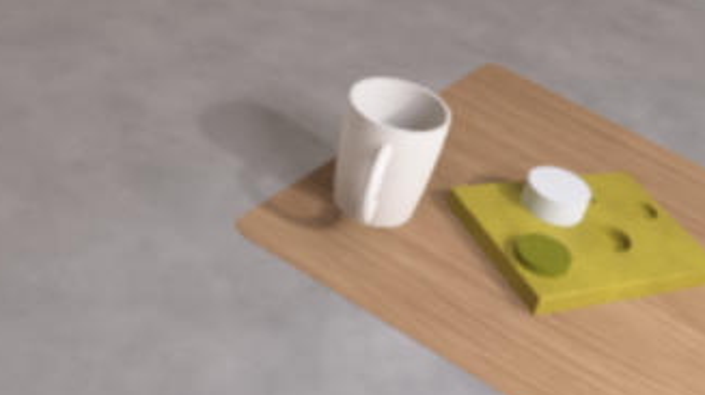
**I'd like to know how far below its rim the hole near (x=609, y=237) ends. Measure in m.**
0.010 m

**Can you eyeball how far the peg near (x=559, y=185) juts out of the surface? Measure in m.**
0.020 m

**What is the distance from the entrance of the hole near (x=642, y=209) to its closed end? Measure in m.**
0.007 m

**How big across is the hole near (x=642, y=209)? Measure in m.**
0.026 m

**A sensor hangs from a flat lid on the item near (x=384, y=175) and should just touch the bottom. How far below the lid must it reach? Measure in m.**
0.078 m

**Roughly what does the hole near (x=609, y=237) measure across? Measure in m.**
0.035 m

